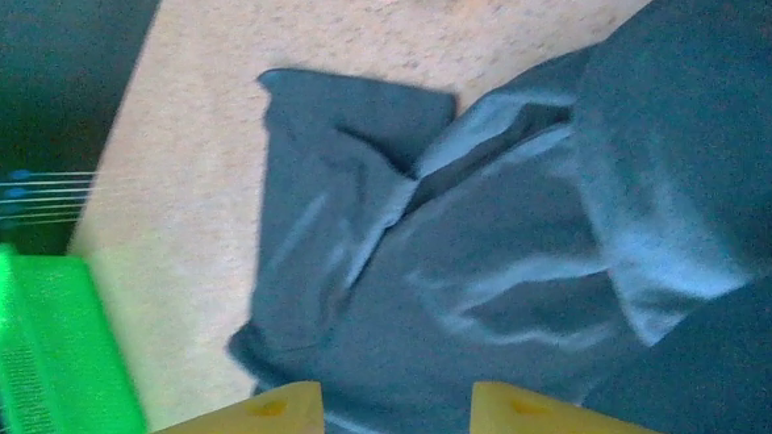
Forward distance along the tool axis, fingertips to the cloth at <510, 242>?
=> 6.0 in along the approach axis.
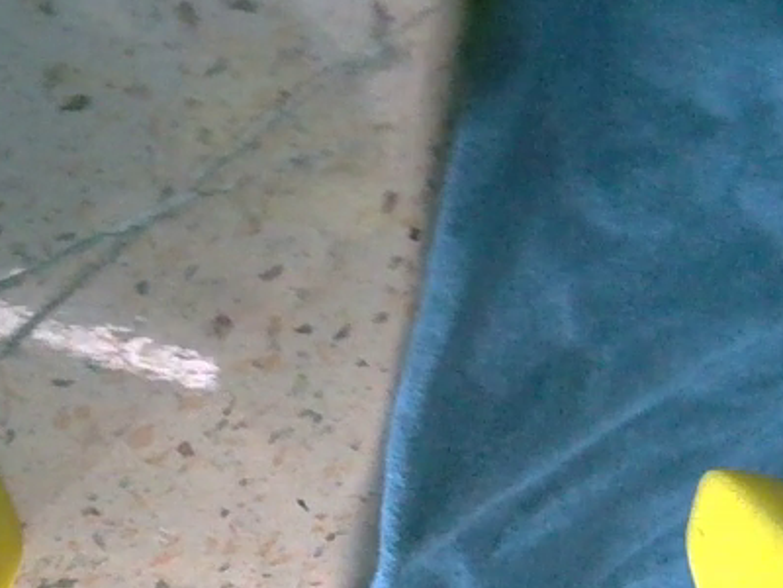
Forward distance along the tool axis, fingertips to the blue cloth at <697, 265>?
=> 1.9 in along the approach axis.
